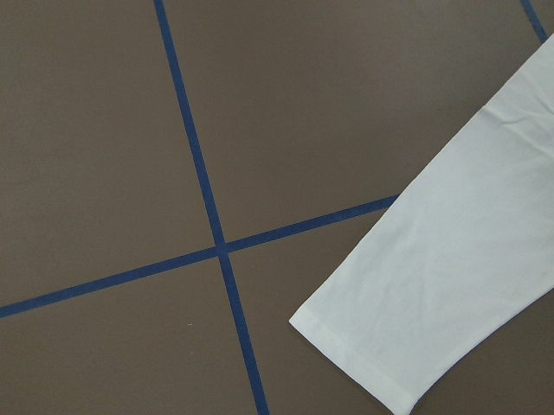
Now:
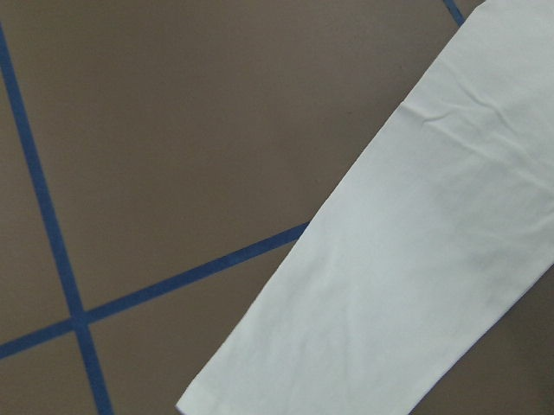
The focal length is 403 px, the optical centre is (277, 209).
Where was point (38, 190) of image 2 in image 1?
[194, 150]
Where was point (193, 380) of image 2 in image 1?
[302, 304]
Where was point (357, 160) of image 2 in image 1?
[442, 150]
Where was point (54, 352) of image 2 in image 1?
[201, 270]
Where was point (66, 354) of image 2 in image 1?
[209, 272]
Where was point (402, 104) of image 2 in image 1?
[484, 107]
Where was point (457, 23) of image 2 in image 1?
[540, 40]
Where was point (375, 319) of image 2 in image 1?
[446, 276]
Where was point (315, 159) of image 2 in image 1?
[408, 146]
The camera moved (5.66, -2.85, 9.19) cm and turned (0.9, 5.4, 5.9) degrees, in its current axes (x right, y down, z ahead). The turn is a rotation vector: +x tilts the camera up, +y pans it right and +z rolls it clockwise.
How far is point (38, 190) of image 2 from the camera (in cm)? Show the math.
Match in image 1: (194, 150)
Lens distortion: small
Corrected for the turn = (194, 150) rotated by (-0.9, -5.4, -5.9) degrees = (148, 166)
Parallax in x = 148 - 38 = 110 px
Pixels from centre = 148 - 277 = -129 px
Depth = (focal length * move right - pixels from centre * move ahead) / parallax = (403 * 5.66 - (-129) * 9.19) / 110 = (2280.98 - (-1185.51)) / 110 = 3466.49 / 110 = 31.5 cm
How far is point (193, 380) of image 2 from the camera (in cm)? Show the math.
Match in image 1: (302, 304)
Lens distortion: small
Corrected for the turn = (302, 304) rotated by (-0.9, -5.4, -5.9) degrees = (274, 309)
Parallax in x = 274 - 193 = 81 px
Pixels from centre = 274 - 277 = -3 px
Depth = (focal length * move right - pixels from centre * move ahead) / parallax = (403 * 5.66 - (-3) * 9.19) / 81 = (2280.98 - (-27.57)) / 81 = 2308.55 / 81 = 28.5 cm
